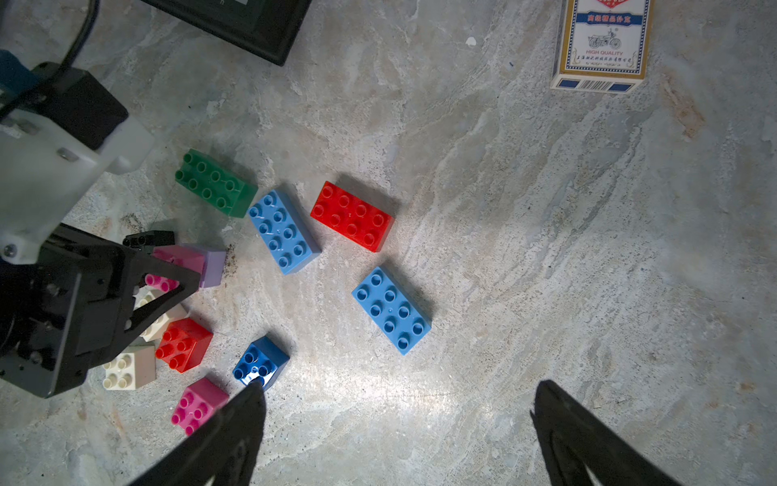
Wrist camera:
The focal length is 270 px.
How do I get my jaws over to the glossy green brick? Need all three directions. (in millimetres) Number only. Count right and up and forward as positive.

[-176, +27, +177]

